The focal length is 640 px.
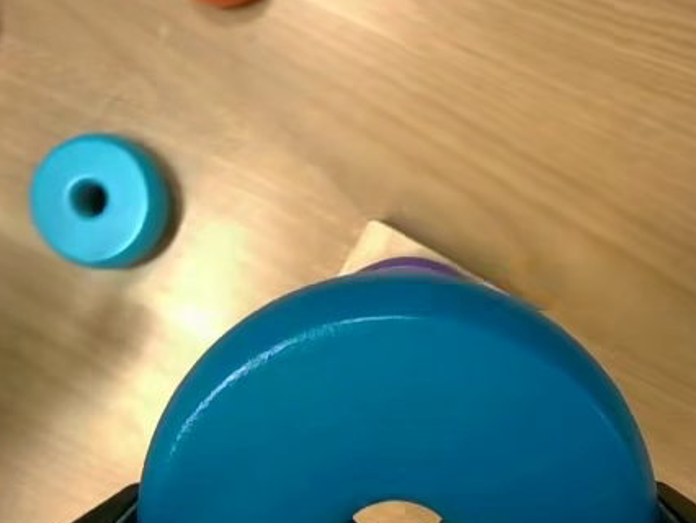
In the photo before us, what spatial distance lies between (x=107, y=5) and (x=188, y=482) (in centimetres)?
30.1

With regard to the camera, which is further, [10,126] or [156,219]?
[10,126]

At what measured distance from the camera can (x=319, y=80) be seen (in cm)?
30.5

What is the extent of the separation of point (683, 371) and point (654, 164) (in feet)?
0.323

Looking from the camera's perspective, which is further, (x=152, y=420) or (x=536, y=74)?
(x=152, y=420)

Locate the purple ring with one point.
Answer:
(414, 265)

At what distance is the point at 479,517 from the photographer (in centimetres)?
7.2

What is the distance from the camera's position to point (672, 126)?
0.285 meters

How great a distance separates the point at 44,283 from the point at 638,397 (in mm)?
292

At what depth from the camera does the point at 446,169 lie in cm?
29.8

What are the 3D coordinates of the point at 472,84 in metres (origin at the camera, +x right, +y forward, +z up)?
(0.059, 0.296, 0.083)

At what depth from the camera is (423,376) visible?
7.0cm

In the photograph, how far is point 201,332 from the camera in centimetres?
31.3

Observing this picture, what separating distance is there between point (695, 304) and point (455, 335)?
262 millimetres

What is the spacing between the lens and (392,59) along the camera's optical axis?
30.1 centimetres

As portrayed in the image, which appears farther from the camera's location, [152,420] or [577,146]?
[152,420]

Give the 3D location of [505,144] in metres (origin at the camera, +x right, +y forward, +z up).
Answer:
(0.074, 0.294, 0.054)

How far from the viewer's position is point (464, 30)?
0.972 ft

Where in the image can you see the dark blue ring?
(397, 433)
